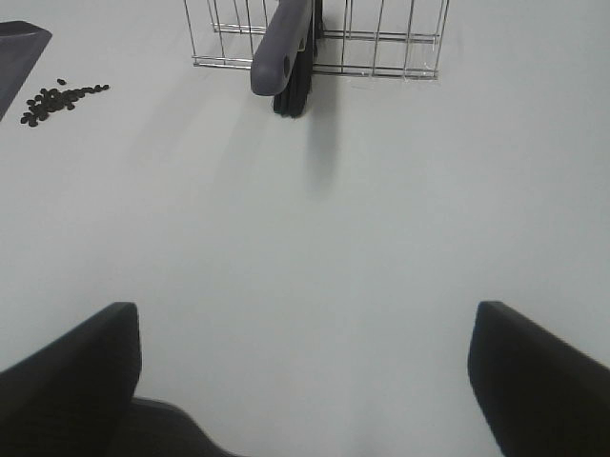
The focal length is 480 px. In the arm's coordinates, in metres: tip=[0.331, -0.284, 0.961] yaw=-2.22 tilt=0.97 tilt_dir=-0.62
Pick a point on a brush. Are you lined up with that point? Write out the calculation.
Brush: at (287, 47)
Where the gripper would land if it went straight down: below the picture
Offset right in the picture ≈ -0.014 m
Offset up in the picture ≈ 0.278 m
Picture right, in the arm's axes = (cos(yaw), sin(yaw)) = (cos(-2.22), sin(-2.22)) = (-0.605, -0.797)
Picture up, in the arm's axes = (-sin(yaw), cos(yaw)) = (0.797, -0.605)
Move = offset right × picture right + offset up × picture up = -0.014 × (-0.605, -0.797) + 0.278 × (0.797, -0.605) = (0.230, -0.157) m
Goal = tip + move = (0.331, -0.284) + (0.230, -0.157) = (0.561, -0.441) m
Length of the move = √(0.230² + (-0.157)²) = 0.278 m
Lined up (within 0.02 m)? 0.278 ≥ 0.02, so no
